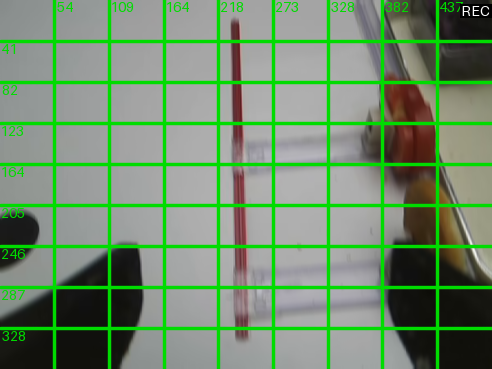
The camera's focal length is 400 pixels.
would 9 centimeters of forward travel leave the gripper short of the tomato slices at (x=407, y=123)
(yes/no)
Yes

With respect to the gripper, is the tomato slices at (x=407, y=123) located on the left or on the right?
Right

